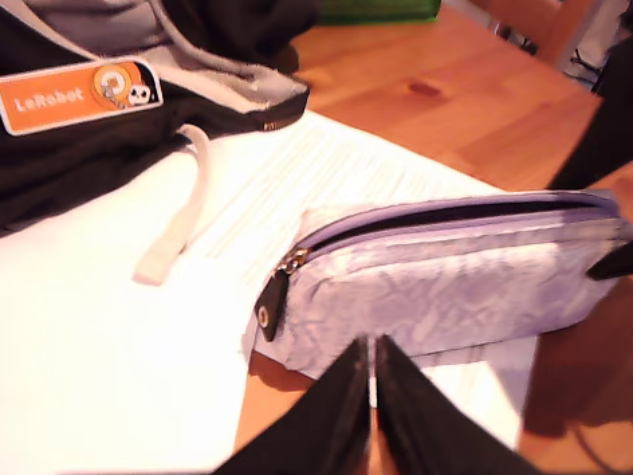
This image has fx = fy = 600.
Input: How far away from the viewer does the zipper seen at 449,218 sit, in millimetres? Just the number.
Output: 266
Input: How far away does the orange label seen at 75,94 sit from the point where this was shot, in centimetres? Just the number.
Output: 40.3
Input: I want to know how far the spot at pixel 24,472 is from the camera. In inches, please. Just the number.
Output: 9.9
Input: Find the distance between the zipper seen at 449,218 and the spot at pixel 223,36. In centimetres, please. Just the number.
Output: 26.0
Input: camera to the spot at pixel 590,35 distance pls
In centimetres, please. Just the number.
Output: 129.9
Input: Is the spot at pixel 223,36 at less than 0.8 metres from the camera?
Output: yep
